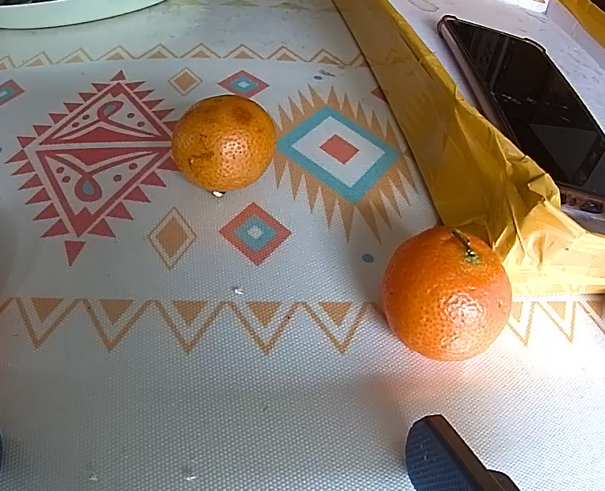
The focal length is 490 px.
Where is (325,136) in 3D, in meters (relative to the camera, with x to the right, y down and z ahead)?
(0.010, -0.044, 0.196)

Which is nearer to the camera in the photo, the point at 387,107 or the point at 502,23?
the point at 387,107

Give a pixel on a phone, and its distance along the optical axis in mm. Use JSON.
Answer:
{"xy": [538, 118], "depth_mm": 214}

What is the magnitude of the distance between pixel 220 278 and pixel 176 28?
172 mm

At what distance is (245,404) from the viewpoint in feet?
0.391

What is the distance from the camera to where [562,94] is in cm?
24.1

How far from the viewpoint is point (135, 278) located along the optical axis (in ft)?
0.452

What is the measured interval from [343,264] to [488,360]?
5.5 cm

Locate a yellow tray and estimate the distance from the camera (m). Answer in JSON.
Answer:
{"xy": [485, 199], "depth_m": 0.143}

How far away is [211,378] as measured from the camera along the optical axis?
0.122 m

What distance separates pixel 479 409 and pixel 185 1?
0.275 m

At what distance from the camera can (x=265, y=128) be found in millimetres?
151

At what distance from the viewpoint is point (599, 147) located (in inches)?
8.35

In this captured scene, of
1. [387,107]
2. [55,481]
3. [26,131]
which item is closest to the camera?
[55,481]

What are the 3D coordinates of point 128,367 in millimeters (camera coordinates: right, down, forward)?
(-45, 32, 119)

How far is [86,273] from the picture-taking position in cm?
13.6

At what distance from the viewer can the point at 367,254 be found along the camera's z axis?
15.8 centimetres

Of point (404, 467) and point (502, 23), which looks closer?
point (404, 467)

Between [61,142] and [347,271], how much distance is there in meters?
0.121
